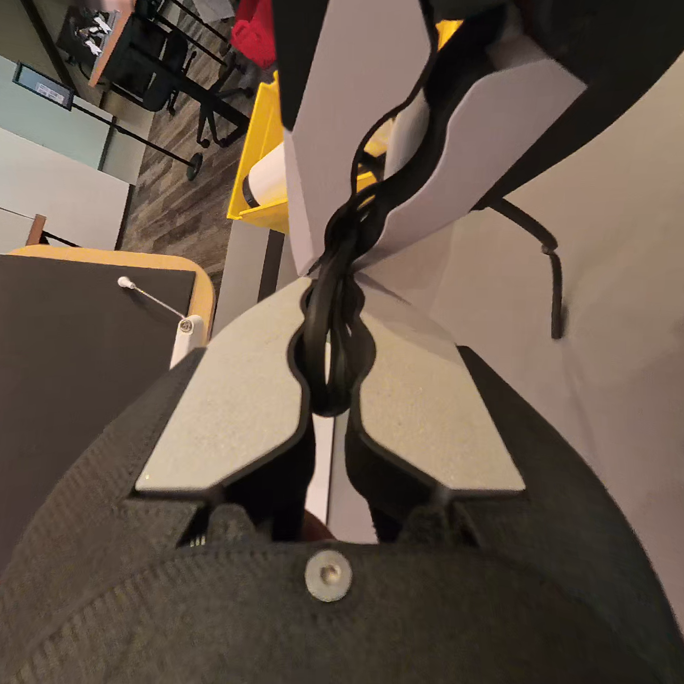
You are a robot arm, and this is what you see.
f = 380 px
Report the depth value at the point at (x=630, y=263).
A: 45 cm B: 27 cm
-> B
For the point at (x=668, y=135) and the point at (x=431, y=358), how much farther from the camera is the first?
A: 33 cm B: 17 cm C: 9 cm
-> B
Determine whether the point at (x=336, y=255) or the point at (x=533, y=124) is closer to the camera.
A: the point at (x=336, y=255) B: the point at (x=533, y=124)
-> B
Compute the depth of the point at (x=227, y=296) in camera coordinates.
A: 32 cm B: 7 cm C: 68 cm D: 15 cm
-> C
